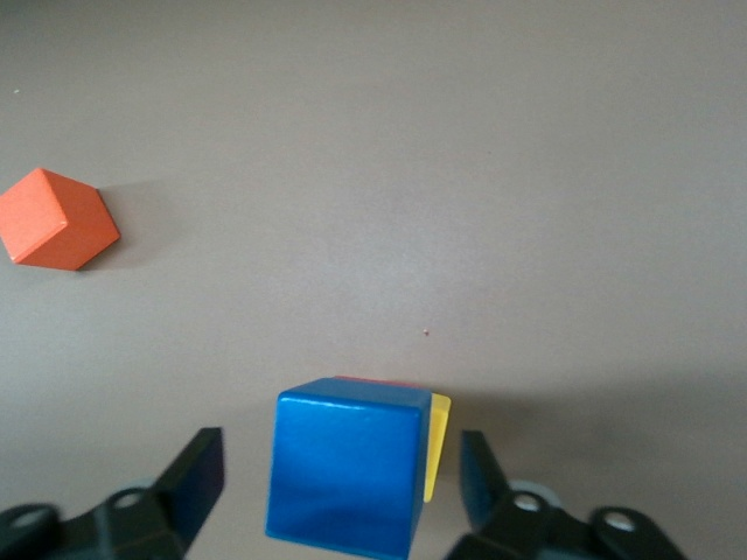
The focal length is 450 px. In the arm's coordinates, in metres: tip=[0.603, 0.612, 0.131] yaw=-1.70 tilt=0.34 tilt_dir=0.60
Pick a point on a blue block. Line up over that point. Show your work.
Blue block: at (347, 473)
Where the gripper would land: (346, 446)
Offset right in the picture ≈ 0.003 m
Offset up in the picture ≈ -0.007 m
Picture right, in the arm's axes = (cos(yaw), sin(yaw)) = (cos(-1.70), sin(-1.70)) = (-0.129, -0.992)
Picture up, in the arm's axes = (-sin(yaw), cos(yaw)) = (0.992, -0.129)
Move = offset right × picture right + offset up × picture up = 0.003 × (-0.129, -0.992) + (-0.007) × (0.992, -0.129) = (-0.007, -0.002) m
Goal = tip + move = (0.603, 0.612) + (-0.007, -0.002) = (0.596, 0.610) m
Length of the move = √((-0.007)² + (-0.002)²) = 0.007 m
Lined up already (within 0.02 m)? 0.007 < 0.02, so yes
